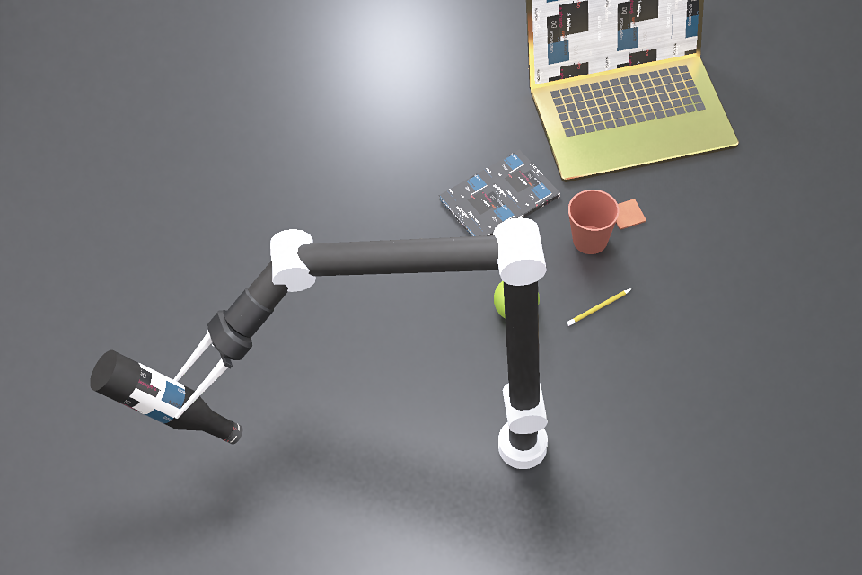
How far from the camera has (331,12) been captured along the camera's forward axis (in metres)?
2.73

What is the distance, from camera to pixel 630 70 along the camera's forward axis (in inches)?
102.79

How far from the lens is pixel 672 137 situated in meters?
2.52

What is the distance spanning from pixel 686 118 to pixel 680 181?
0.448ft

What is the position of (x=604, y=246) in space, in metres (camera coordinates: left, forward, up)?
(-0.297, 2.396, 0.070)

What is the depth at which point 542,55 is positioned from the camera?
100.29 inches

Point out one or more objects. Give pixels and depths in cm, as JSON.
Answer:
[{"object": "bottle", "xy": [157, 396], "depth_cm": 191.0}, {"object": "laptop", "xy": [622, 84], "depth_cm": 259.2}]

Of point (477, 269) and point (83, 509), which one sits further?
point (83, 509)

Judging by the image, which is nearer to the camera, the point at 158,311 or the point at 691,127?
the point at 158,311

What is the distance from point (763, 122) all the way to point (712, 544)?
0.84m

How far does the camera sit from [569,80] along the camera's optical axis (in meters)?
2.60

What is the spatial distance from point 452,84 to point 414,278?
0.44 meters

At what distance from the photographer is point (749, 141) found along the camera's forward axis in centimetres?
252.5

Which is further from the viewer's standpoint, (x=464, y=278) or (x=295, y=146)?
(x=295, y=146)

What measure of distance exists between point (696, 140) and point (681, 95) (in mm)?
107

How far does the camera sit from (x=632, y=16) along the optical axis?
8.310ft

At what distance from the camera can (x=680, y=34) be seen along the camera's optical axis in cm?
258.2

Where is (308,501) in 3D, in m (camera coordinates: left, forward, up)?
(0.189, 2.162, -0.331)
